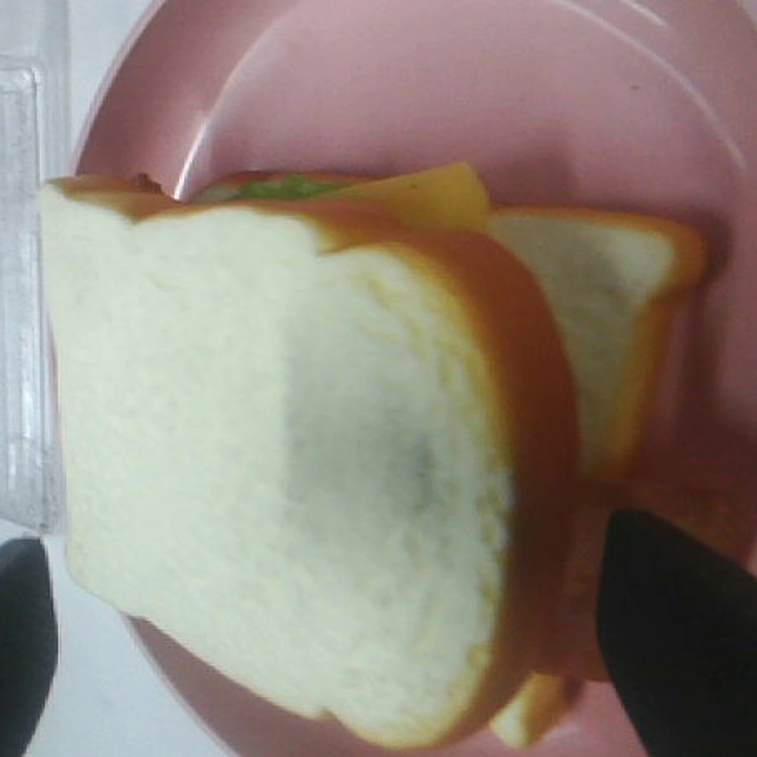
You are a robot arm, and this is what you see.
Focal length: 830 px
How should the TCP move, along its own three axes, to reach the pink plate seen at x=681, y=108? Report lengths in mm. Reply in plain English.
Move 67 millimeters right, 62 millimeters up and 53 millimeters forward.
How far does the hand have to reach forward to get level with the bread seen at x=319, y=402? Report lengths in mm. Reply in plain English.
The bread seen at x=319, y=402 is 36 millimeters ahead.
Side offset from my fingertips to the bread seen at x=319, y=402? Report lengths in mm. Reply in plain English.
For the bread seen at x=319, y=402: 2 millimeters right.
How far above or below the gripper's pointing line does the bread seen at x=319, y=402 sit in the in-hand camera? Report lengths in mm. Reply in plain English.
It's 13 millimeters up.
